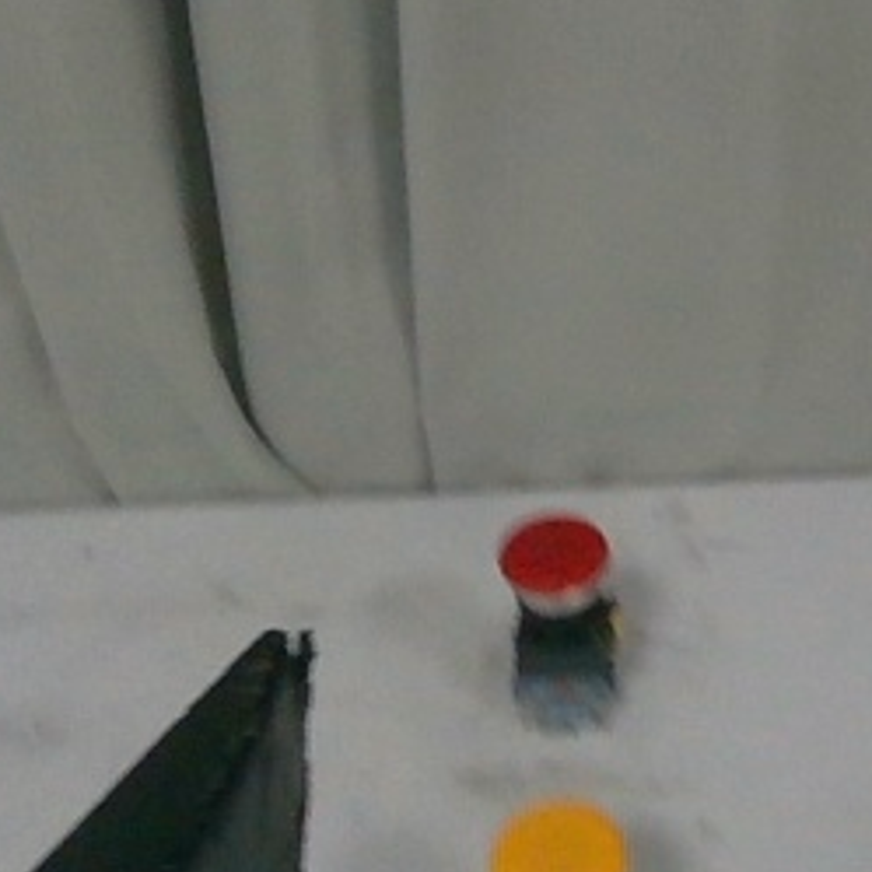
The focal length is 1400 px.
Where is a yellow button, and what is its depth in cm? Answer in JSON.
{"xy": [562, 852], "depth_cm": 37.4}
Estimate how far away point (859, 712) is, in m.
0.498
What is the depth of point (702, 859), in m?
0.455
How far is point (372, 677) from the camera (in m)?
0.525
